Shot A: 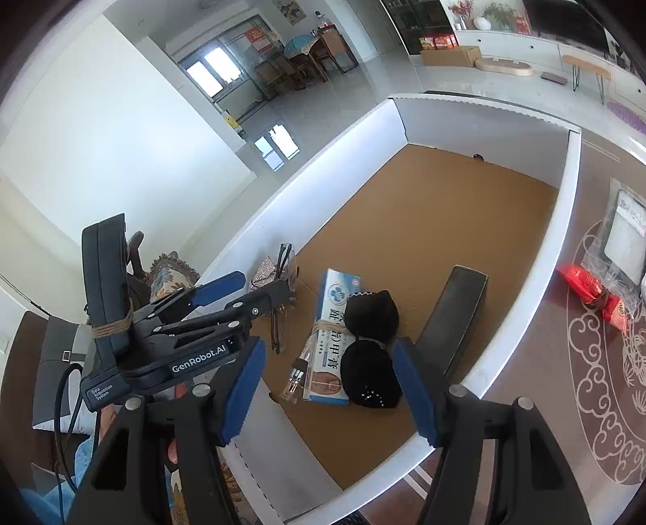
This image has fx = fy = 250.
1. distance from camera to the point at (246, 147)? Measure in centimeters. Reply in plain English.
The depth is 283.8 cm.
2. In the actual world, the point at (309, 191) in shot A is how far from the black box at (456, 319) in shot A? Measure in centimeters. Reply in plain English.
I'd say 26.8 cm.
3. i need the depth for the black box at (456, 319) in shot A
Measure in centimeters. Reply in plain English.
17.0 cm from the camera.
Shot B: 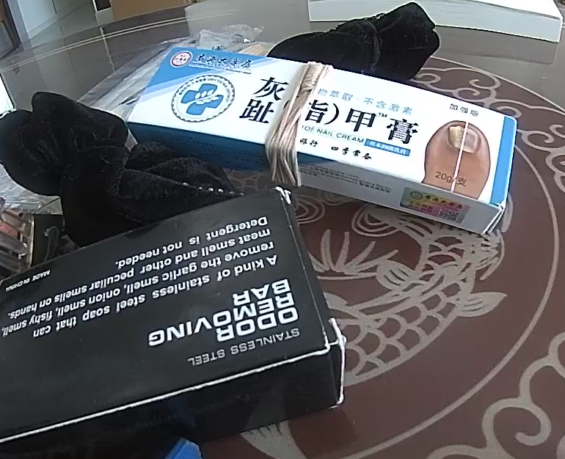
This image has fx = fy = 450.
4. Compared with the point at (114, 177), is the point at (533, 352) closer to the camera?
yes
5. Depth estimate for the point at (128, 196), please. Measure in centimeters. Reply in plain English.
13.8 cm, roughly.
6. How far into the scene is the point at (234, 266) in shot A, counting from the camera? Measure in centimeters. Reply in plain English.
Depth: 33.4 cm.
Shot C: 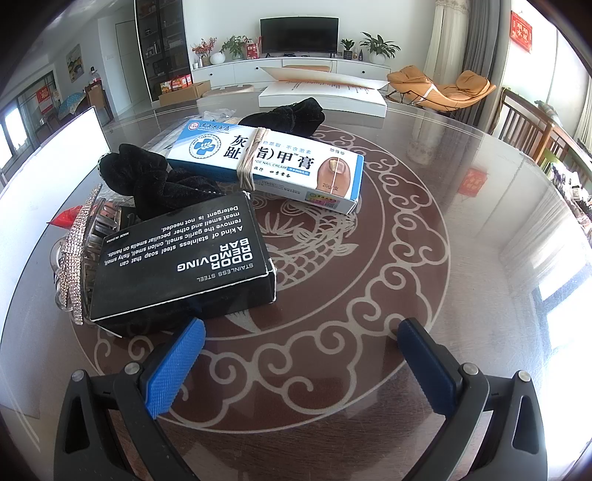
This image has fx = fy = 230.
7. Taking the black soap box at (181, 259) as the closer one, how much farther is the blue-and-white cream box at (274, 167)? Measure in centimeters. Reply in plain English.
It's 4.3 cm farther away.
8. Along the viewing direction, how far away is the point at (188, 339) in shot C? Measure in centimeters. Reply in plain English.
About 9.1 cm.
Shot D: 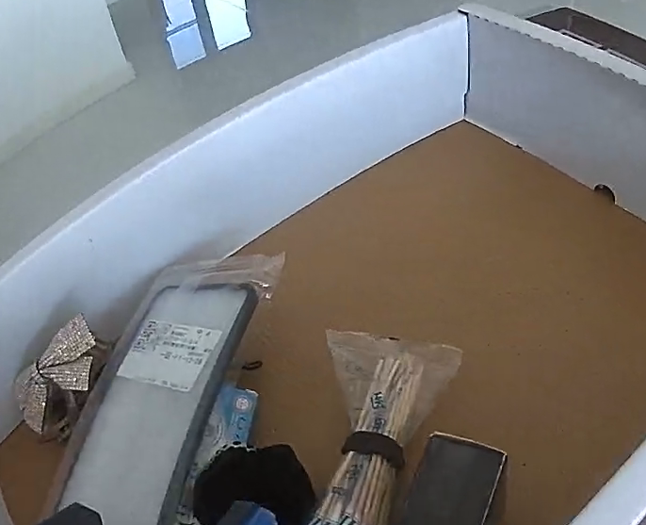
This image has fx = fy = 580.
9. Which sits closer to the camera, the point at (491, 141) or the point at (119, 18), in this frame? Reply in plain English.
That's the point at (491, 141).
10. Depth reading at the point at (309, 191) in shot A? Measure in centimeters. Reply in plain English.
That's 34.6 cm.
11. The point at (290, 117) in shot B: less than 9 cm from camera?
no
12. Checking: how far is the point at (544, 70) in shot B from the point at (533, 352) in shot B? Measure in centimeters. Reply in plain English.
approx 22.5 cm
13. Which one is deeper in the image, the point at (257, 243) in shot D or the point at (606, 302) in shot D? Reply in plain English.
The point at (257, 243) in shot D is the farther one.
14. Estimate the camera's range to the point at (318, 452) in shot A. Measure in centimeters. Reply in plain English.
It's 21.8 cm away.
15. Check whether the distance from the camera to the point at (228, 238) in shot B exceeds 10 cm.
yes
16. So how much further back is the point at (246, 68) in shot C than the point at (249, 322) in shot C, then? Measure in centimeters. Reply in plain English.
185.4 cm, approximately.
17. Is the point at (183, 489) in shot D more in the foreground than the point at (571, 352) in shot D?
yes
